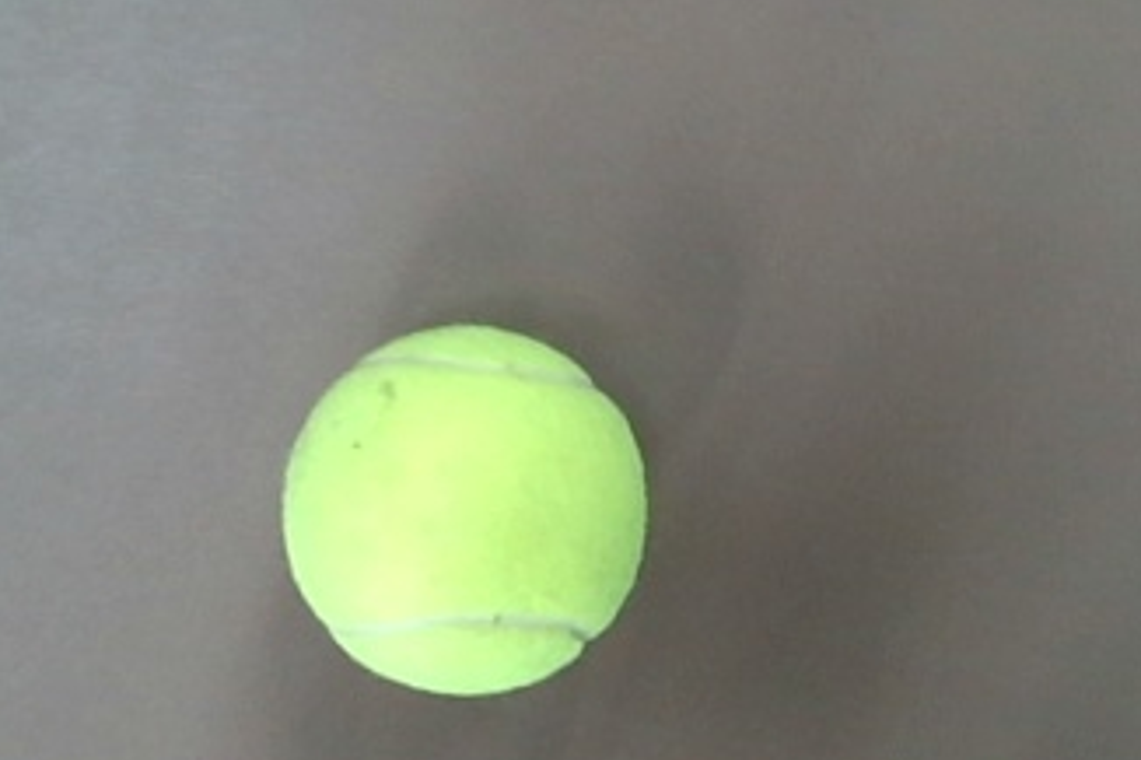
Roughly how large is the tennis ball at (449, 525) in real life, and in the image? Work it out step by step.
Real span ~ 6.4 cm
Edges: (336, 640), (590, 385)
Apparent span = sqrt((590 - 336)**2 + (640 - 385)**2) = 360 px
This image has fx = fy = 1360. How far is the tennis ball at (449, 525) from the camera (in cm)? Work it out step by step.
Distance from the camera = focal length * real span / apparent span = 1360 * 6.4 / 360 = 24.2 cm
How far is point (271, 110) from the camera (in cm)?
25.8
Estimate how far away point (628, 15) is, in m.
0.263
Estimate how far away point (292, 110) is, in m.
0.259
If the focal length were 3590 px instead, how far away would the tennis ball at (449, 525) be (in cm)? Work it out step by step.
Distance from the camera = focal length * real span / apparent span = 3590 * 6.4 / 360 = 63.8 cm
